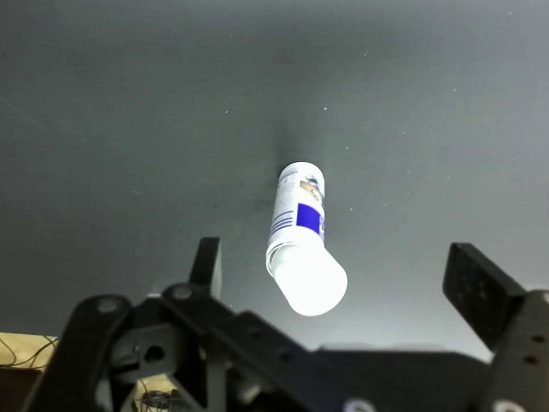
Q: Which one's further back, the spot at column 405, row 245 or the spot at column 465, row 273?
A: The spot at column 405, row 245
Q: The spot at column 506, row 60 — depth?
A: 46.5 cm
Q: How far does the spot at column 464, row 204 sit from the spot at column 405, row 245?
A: 9.9 cm
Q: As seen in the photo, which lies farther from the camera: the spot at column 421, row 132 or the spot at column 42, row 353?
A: The spot at column 42, row 353
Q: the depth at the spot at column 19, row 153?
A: 59.0 cm
